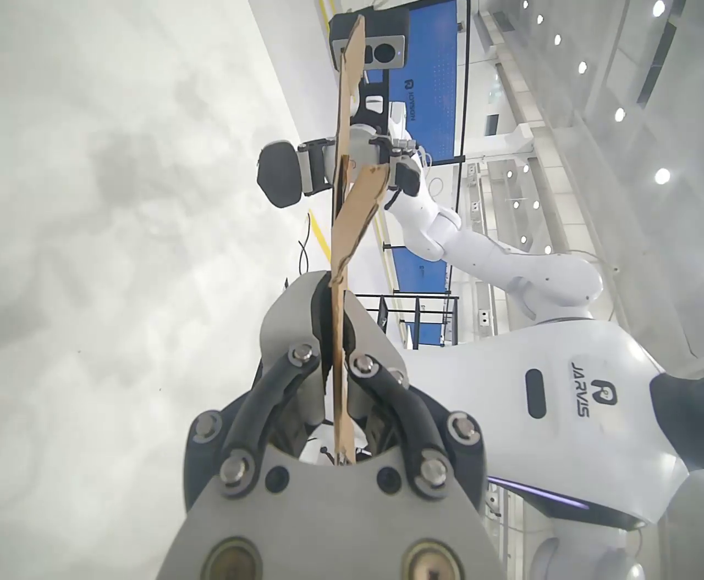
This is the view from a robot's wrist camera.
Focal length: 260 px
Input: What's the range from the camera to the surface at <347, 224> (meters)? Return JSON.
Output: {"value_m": 0.10}
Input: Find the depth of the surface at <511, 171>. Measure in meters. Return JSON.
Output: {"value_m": 5.29}
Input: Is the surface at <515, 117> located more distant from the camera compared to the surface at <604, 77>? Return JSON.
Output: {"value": true}
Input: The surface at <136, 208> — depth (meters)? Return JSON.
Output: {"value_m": 0.27}
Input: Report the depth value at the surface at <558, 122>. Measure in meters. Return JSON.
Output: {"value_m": 4.38}
